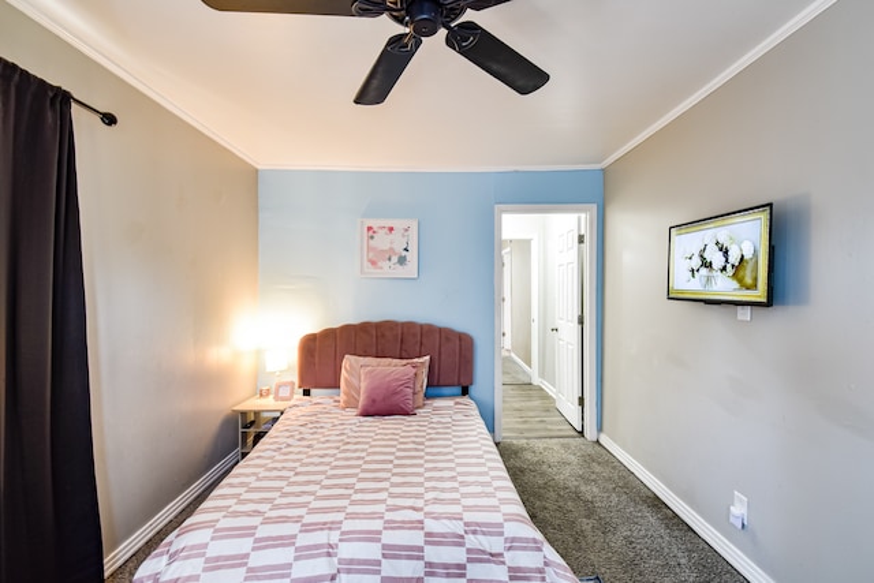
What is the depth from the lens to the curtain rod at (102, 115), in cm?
178.9
